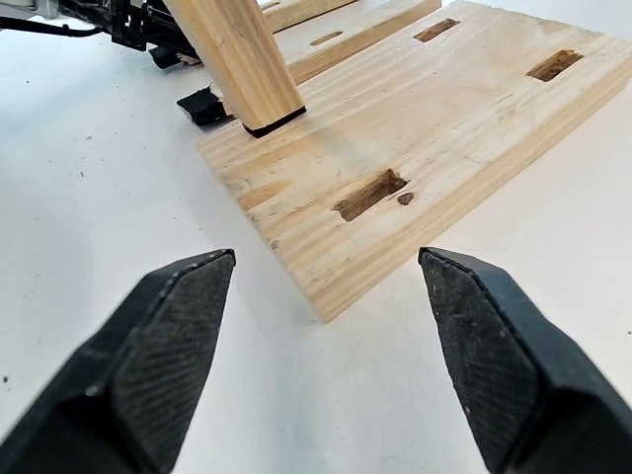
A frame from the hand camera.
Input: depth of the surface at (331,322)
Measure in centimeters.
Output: 13.2 cm.
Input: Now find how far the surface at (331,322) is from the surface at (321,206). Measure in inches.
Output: 2.1 in.
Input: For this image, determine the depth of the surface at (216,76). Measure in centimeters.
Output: 16.2 cm.
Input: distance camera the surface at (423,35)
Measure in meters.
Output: 0.218 m.
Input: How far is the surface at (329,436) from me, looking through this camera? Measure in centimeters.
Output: 11.0 cm.
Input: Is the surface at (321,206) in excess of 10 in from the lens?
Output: No.
